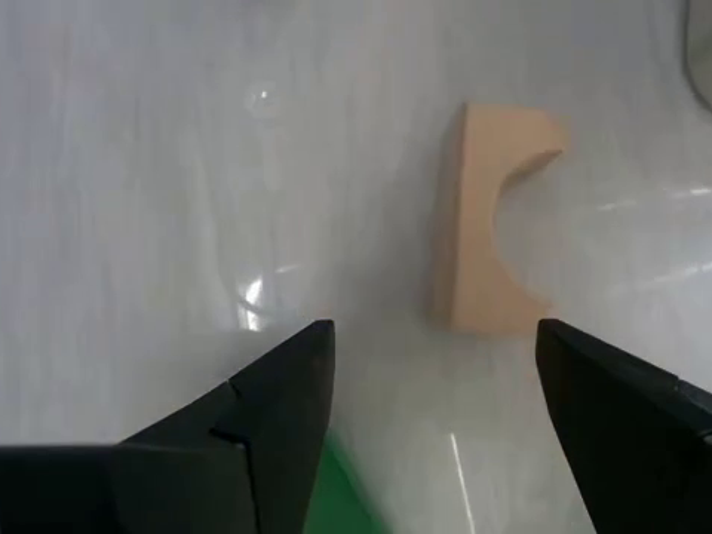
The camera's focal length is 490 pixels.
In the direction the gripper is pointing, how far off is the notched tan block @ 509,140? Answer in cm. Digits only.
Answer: 4.2
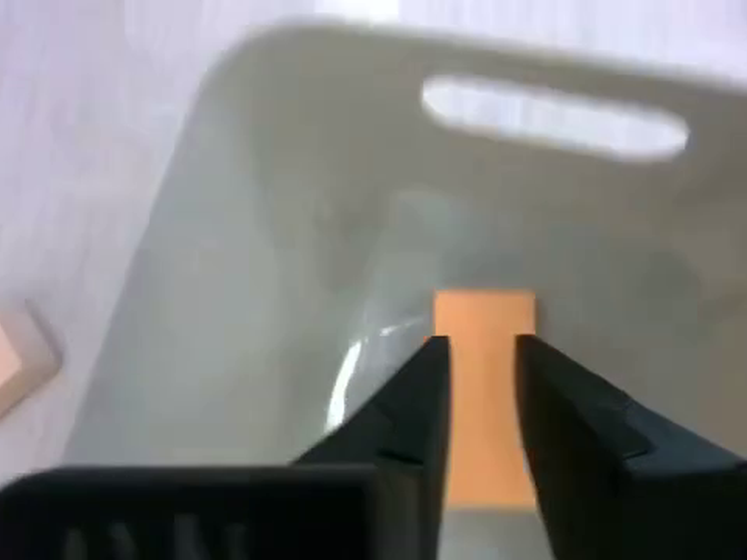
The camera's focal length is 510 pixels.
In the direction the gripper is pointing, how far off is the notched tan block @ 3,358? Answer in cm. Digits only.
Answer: 5.5
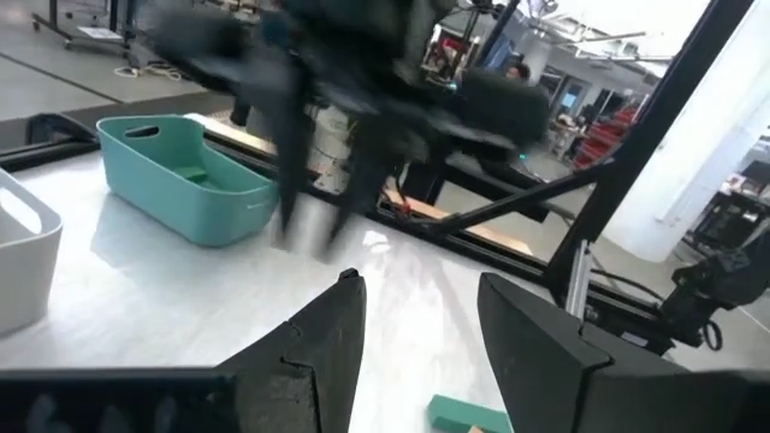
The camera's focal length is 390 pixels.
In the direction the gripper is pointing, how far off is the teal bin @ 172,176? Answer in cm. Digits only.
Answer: 30.4
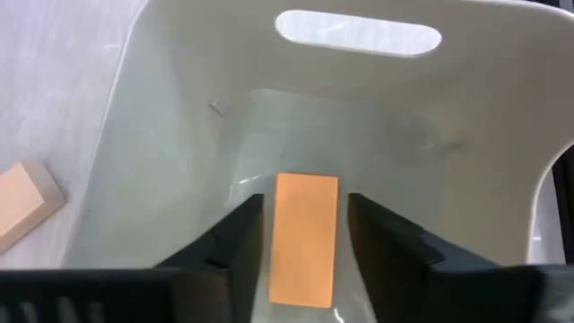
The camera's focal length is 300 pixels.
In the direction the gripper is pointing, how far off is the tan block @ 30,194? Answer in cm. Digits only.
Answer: 4.5
